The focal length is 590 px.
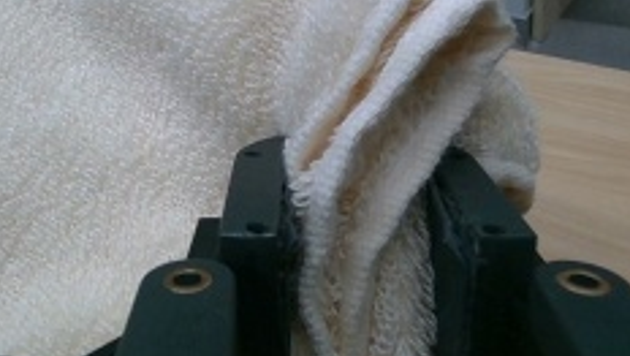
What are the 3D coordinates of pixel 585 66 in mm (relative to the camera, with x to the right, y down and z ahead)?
(213, -88, 467)

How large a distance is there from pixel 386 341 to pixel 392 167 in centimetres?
2.4

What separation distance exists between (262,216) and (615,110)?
0.414 meters

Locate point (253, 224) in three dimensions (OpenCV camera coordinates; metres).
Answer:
(-0.008, 0.006, 0.075)

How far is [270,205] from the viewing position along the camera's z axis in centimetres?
7.8

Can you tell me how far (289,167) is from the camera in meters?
0.085

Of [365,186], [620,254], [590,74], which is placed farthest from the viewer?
[590,74]

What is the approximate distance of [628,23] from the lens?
1524 mm

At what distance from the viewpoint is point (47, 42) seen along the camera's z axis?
4.32 inches

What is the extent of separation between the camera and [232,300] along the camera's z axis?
0.218ft

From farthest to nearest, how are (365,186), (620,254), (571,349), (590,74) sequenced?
1. (590,74)
2. (620,254)
3. (365,186)
4. (571,349)

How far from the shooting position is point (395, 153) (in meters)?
0.082

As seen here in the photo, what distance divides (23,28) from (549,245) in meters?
0.312

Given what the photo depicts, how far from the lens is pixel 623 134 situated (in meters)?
0.403

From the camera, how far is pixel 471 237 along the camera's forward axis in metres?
0.074

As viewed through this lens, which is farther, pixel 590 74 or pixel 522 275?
pixel 590 74

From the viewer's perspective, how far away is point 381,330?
84 mm

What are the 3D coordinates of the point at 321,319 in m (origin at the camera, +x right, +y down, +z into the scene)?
(0.001, 0.019, 0.082)

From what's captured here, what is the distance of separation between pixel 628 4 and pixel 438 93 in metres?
1.777

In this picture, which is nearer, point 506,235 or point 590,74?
point 506,235

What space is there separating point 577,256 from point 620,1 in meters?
1.530

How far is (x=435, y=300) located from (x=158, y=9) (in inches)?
2.49

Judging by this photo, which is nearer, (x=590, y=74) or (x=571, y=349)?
(x=571, y=349)
